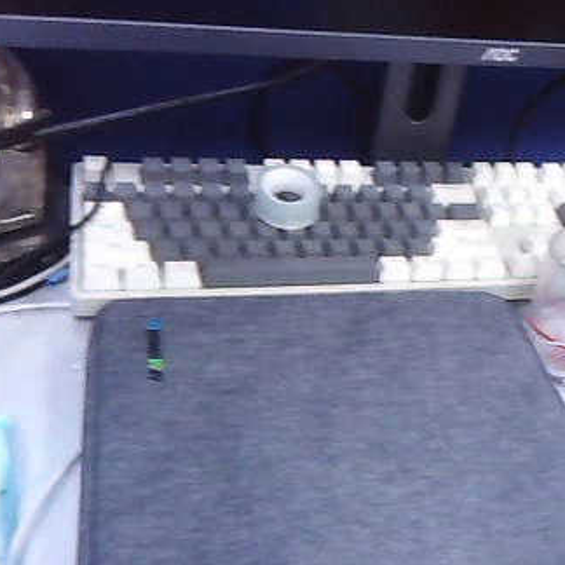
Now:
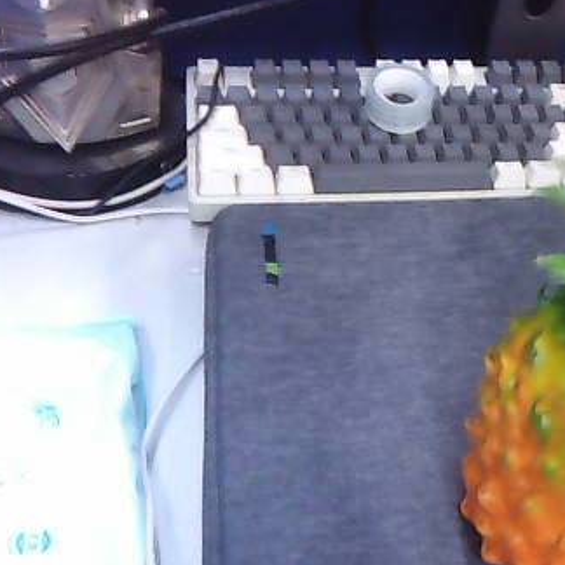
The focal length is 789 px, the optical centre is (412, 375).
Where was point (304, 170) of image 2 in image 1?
[191, 265]
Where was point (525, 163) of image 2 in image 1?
[409, 257]
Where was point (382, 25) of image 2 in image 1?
[272, 125]
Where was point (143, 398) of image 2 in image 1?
[13, 503]
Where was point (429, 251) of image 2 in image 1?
[316, 345]
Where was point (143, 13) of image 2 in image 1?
[27, 113]
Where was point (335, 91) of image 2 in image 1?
[224, 188]
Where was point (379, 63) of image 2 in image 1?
[267, 162]
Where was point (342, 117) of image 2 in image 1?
[230, 214]
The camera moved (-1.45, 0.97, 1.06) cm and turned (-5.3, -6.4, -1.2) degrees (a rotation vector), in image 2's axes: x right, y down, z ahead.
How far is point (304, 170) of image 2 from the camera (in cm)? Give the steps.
Match in image 1: (191, 265)
Lens distortion: small
Corrected for the turn = (191, 265) rotated by (5.3, 6.4, 1.2) degrees = (284, 189)
Shift in x = 284 − 304 = -20 px
Pixels from centre = 284 − 412 = -128 px
Depth = (focal length × move right − pixels from centre × move ahead) / shift = (789 × (-1.45) − (-128) × 1.06) / (-20) = (-1144.05 − (-135.68)) / (-20) = -1008.37 / (-20) = 50.4 cm
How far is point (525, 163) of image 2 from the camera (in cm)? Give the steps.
Match in image 1: (409, 257)
Lens distortion: small
Corrected for the turn = (409, 257) rotated by (5.3, 6.4, 1.2) degrees = (502, 181)
Shift in x = 502 − 525 = -23 px
Pixels from centre = 502 − 412 = 90 px
Depth = (focal length × move right − pixels from centre × move ahead) / shift = (789 × (-1.45) − 90 × 1.06) / (-23) = (-1144.05 − 95.4) / (-23) = -1239.45 / (-23) = 53.9 cm
